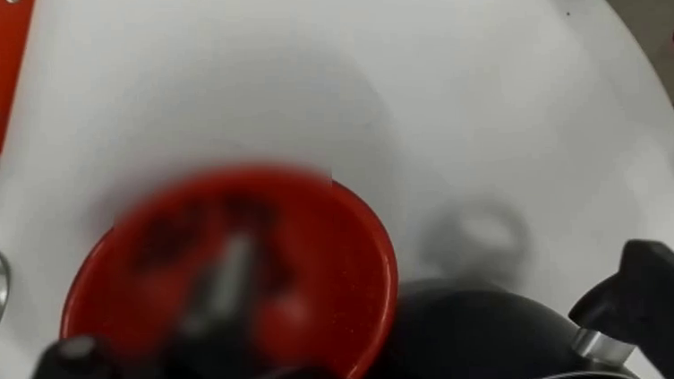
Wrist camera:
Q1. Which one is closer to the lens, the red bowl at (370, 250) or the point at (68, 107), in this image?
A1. point at (68, 107)

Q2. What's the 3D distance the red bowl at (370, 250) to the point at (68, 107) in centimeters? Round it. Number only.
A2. 16

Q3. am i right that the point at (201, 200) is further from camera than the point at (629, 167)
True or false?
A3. false

